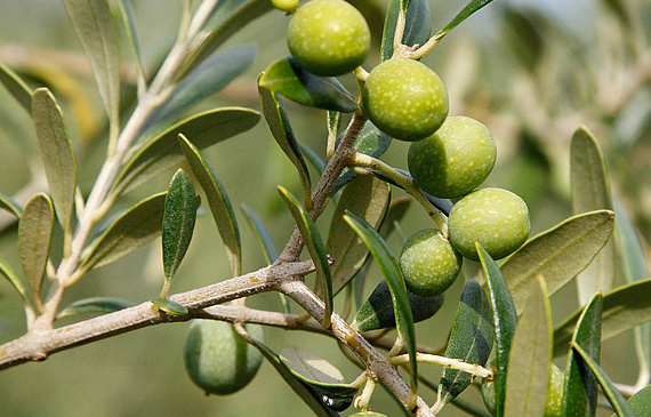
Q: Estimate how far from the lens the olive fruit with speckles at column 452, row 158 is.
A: Close to 20.3 cm.
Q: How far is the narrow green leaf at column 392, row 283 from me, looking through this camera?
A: 18.5 cm, roughly.
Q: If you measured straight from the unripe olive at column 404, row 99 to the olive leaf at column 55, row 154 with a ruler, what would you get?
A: I get 11.3 cm.
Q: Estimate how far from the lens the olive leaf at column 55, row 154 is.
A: Its depth is about 25.2 cm.
